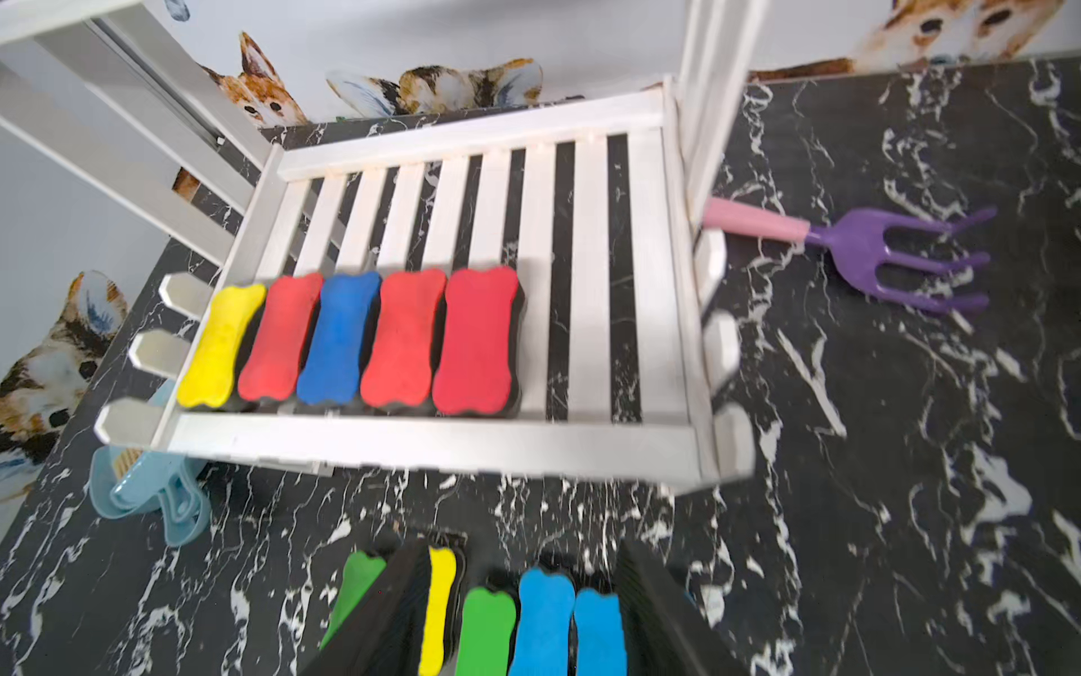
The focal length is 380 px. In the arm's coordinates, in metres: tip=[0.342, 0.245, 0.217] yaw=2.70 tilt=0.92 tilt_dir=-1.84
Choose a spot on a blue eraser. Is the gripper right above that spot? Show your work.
Blue eraser: at (328, 381)
Spot straight below the gripper: (588, 543)
Error right in the image ~ -0.115 m
Error up in the image ~ 0.070 m
Image right, in the arm's axes = (cos(yaw), sin(yaw)) = (cos(2.70), sin(2.70)) = (-0.904, 0.427)
Image up, in the arm's axes = (-sin(yaw), cos(yaw)) = (-0.427, -0.904)
Move = error right * image right + error up * image up = -0.115 * (-0.904, 0.427) + 0.070 * (-0.427, -0.904) = (0.074, -0.112) m
New position = tip + move = (0.342, 0.245) + (0.074, -0.112) = (0.416, 0.133) m
Distance to move = sqrt(0.074**2 + (-0.112)**2) = 0.134 m
Lined up (within 0.02 m)? 0.134 >= 0.02, so no
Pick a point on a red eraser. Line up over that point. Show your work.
Red eraser: at (474, 386)
Spot straight below the gripper: (588, 543)
Error right in the image ~ -0.037 m
Error up in the image ~ 0.063 m
Image right, in the arm's axes = (cos(yaw), sin(yaw)) = (cos(2.70), sin(2.70)) = (-0.904, 0.427)
Image up, in the arm's axes = (-sin(yaw), cos(yaw)) = (-0.427, -0.904)
Move = error right * image right + error up * image up = -0.037 * (-0.904, 0.427) + 0.063 * (-0.427, -0.904) = (0.007, -0.073) m
New position = tip + move = (0.342, 0.245) + (0.007, -0.073) = (0.349, 0.172) m
Distance to move = sqrt(0.007**2 + (-0.073)**2) = 0.073 m
Already lined up (within 0.02 m)? 0.073 >= 0.02, so no
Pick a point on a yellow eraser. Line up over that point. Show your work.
Yellow eraser: at (238, 301)
Spot straight below the gripper: (588, 543)
Error right in the image ~ -0.191 m
Error up in the image ~ 0.122 m
Image right, in the arm's axes = (cos(yaw), sin(yaw)) = (cos(2.70), sin(2.70)) = (-0.904, 0.427)
Image up, in the arm's axes = (-sin(yaw), cos(yaw)) = (-0.427, -0.904)
Move = error right * image right + error up * image up = -0.191 * (-0.904, 0.427) + 0.122 * (-0.427, -0.904) = (0.121, -0.192) m
New position = tip + move = (0.342, 0.245) + (0.121, -0.192) = (0.463, 0.053) m
Distance to move = sqrt(0.121**2 + (-0.192)**2) = 0.227 m
Already lined up (within 0.02 m)? 0.227 >= 0.02, so no
